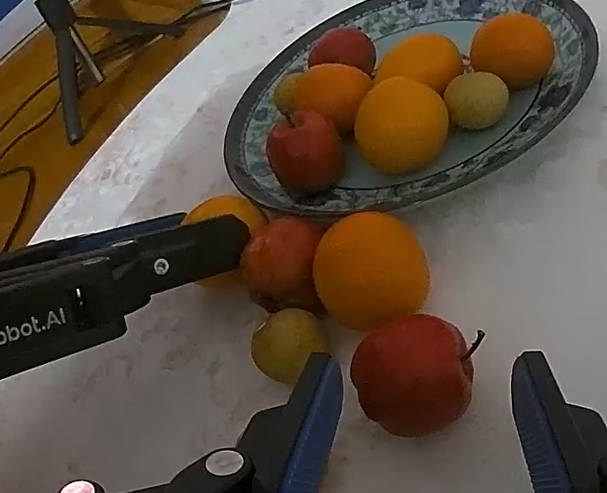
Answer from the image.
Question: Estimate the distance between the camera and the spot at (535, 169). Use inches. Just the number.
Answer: 6.6

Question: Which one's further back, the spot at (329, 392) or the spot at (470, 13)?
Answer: spot at (470, 13)

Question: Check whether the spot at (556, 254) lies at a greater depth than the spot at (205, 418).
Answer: no

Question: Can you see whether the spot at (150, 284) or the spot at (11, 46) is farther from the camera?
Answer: spot at (11, 46)

